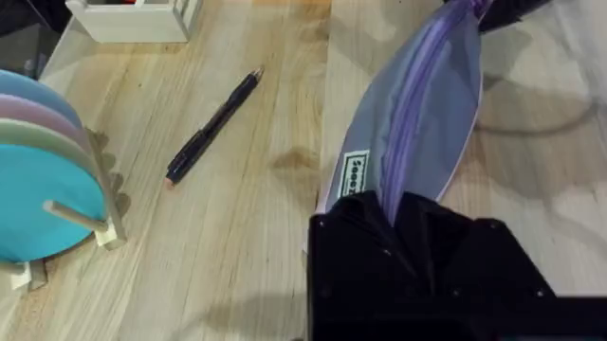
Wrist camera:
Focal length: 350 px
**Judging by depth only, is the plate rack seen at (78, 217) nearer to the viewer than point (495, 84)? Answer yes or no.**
yes

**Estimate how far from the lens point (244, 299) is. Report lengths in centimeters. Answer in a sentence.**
The range from the camera to point (244, 299) is 25.4 centimeters.

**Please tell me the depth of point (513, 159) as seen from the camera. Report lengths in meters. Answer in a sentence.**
The range from the camera to point (513, 159) is 0.281 meters.

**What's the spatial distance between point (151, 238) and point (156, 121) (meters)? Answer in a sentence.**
The real-world distance between point (151, 238) and point (156, 121) is approximately 0.117 meters.

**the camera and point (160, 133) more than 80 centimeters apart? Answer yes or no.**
no

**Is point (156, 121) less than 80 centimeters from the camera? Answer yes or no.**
yes

